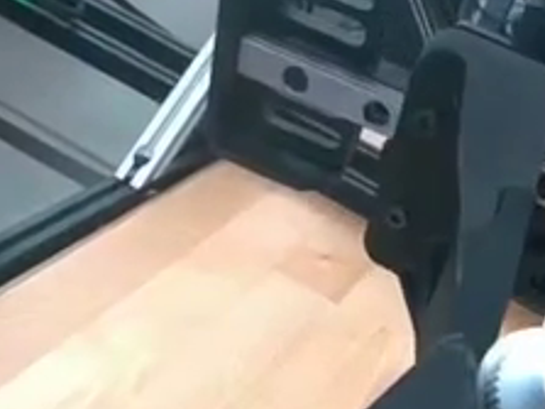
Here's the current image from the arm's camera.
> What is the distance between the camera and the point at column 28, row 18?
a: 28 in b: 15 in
a
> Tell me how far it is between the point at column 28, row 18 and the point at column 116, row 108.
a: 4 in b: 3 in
a
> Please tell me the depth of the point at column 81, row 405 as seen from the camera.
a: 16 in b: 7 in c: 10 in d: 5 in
a
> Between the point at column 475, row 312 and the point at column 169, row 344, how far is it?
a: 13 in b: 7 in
a
